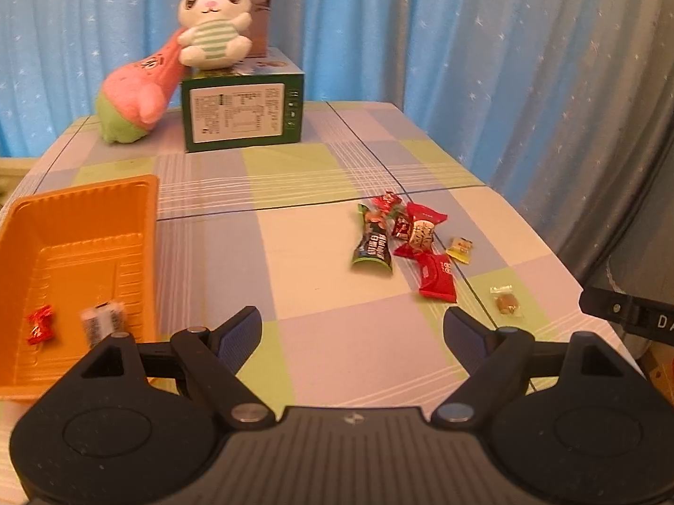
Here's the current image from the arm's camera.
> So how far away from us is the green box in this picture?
approximately 21 in
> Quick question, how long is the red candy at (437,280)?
approximately 2 in
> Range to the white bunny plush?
approximately 18 in
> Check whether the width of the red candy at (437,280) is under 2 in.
yep
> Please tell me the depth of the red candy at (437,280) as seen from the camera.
approximately 15 in
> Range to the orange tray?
approximately 13 in
